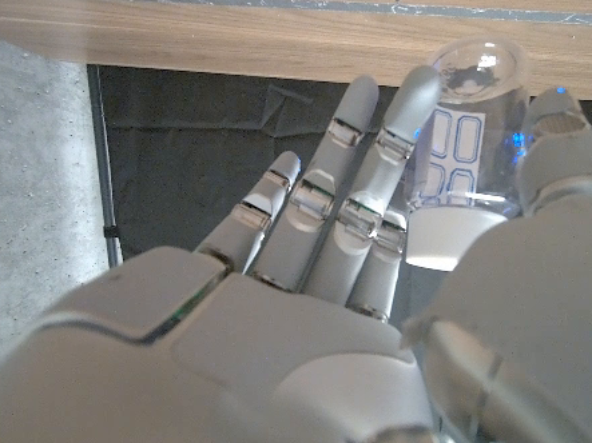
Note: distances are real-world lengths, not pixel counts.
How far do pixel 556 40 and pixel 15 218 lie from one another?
2.927ft

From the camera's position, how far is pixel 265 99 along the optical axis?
0.63 meters

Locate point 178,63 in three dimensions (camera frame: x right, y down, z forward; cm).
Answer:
(-20.8, -26.6, 58.5)

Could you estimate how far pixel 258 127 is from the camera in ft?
2.10

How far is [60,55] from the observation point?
62.3 centimetres

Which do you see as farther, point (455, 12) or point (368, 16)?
point (368, 16)

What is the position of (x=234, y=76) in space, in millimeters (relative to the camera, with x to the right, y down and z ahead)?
(-120, -272, 636)

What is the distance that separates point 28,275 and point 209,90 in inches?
18.99

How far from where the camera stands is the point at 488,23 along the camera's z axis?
310mm

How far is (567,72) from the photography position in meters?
0.40

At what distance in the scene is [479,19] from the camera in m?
0.31

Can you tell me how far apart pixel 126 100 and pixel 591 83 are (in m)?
0.88

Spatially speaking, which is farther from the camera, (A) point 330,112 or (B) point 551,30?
(A) point 330,112

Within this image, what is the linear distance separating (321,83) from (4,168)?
1.906 ft

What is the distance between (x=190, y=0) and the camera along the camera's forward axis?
361mm

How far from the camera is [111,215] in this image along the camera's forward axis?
0.75 meters

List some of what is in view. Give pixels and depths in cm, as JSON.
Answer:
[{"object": "bottle", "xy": [467, 159], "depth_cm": 9.8}]

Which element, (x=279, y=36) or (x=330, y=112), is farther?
(x=330, y=112)
